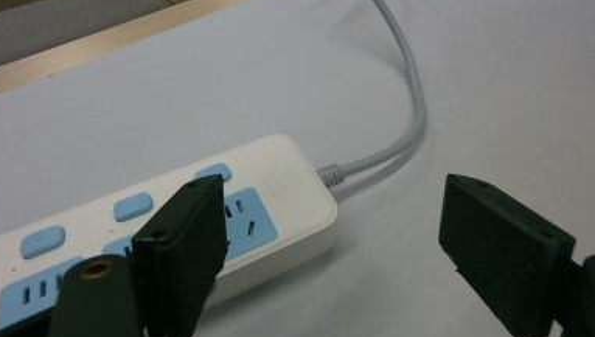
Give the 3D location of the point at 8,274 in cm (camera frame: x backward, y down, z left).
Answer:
(-15.2, 4.7, 12.9)

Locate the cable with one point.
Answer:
(418, 117)

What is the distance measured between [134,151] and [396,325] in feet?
0.665

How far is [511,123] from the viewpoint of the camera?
244 mm

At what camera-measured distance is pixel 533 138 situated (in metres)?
0.234

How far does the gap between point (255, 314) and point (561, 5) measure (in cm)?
44.7

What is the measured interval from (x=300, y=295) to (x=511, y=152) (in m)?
0.173

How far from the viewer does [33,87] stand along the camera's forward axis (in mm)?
300

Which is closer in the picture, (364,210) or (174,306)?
(174,306)

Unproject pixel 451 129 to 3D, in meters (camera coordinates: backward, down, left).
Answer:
(-0.243, -0.028, -0.112)

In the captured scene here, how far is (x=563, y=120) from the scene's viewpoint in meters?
0.245

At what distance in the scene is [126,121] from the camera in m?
0.263

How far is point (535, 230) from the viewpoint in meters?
0.068

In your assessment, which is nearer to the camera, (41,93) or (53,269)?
(53,269)

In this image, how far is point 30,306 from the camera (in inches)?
5.59

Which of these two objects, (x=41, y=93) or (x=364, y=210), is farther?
(x=41, y=93)

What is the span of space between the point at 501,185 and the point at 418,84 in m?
0.105

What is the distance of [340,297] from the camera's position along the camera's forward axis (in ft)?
0.553

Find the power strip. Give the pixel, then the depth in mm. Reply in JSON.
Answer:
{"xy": [283, 193], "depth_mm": 174}
